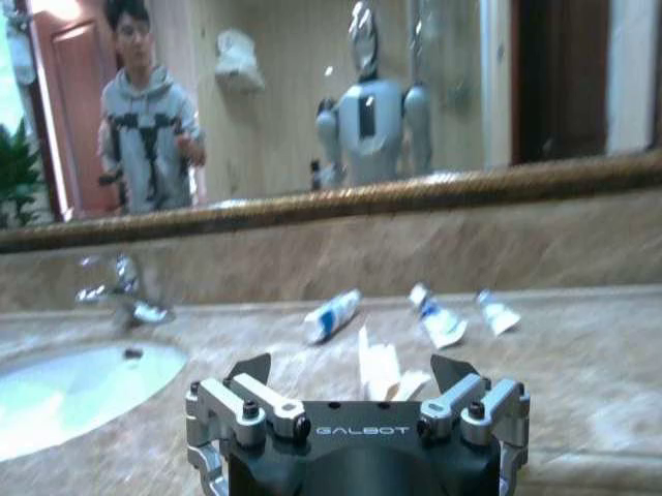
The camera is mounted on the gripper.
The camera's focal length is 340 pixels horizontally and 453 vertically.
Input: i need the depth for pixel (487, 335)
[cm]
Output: ~50.6 cm.
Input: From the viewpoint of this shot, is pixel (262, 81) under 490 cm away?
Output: Yes.
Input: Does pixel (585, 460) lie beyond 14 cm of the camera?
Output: Yes.
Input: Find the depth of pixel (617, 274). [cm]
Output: ~59.8 cm.
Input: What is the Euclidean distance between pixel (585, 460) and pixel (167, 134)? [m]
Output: ~1.815 m.
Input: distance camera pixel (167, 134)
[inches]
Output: ~65.3 in.
